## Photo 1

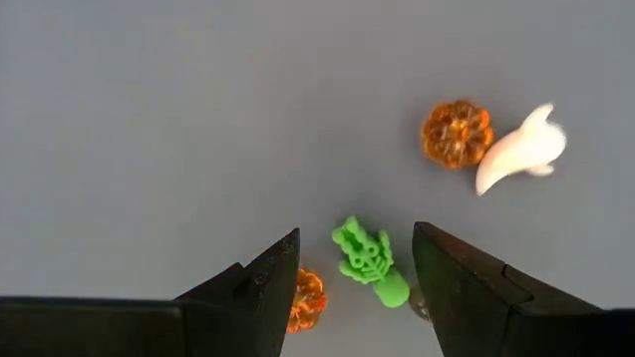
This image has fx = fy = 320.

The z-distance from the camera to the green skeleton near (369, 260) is 11.4 centimetres.
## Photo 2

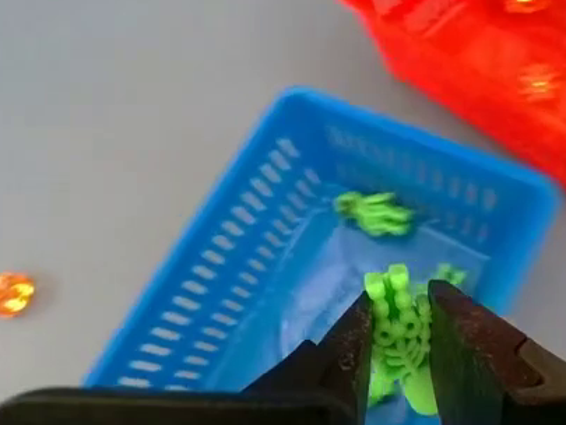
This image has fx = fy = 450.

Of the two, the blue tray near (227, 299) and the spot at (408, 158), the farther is the blue tray near (227, 299).
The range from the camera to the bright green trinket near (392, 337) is 9.2 centimetres.
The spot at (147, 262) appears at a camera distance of 24.8 centimetres.
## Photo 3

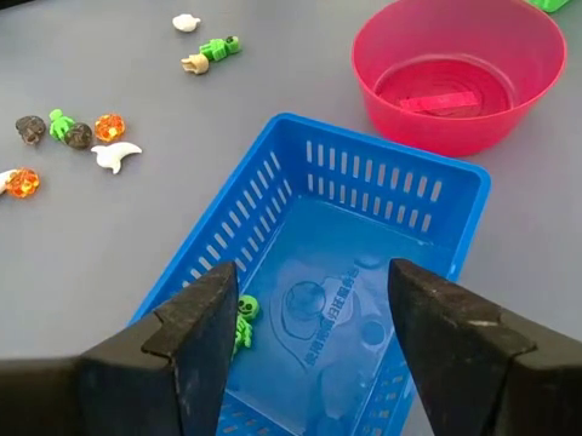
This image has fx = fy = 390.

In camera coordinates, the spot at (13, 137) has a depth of 33.2 centimetres.
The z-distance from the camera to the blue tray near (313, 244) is 23.4 centimetres.
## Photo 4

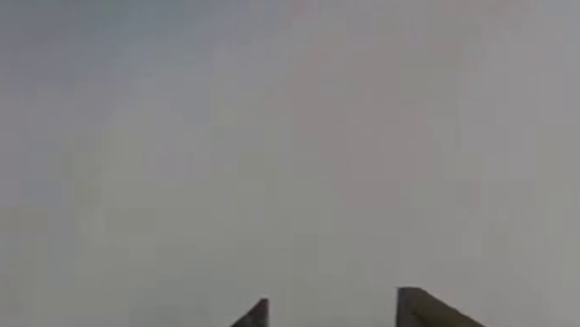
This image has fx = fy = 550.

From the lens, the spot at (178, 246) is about 13.9 centimetres away.
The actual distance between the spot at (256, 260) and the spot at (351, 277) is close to 2.6 centimetres.
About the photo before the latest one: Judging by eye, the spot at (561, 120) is 25.6 centimetres from the camera.
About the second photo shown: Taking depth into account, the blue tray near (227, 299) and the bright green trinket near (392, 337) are 11.9 centimetres apart.
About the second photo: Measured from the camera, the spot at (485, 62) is 22.3 centimetres away.
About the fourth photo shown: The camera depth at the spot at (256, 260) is 14.3 centimetres.
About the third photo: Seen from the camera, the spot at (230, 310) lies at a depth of 9.1 centimetres.
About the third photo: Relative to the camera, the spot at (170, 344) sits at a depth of 6.2 centimetres.
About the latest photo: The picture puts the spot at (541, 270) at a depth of 16.1 centimetres.
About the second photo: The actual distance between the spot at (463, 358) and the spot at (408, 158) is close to 11.3 centimetres.
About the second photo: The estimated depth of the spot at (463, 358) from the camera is 6.8 centimetres.
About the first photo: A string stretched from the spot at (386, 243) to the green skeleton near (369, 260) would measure 0.9 centimetres.
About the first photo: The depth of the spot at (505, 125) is 12.0 centimetres.
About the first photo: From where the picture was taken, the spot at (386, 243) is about 11.8 centimetres away.
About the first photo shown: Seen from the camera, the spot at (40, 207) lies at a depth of 12.7 centimetres.
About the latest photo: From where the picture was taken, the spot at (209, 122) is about 15.2 centimetres away.
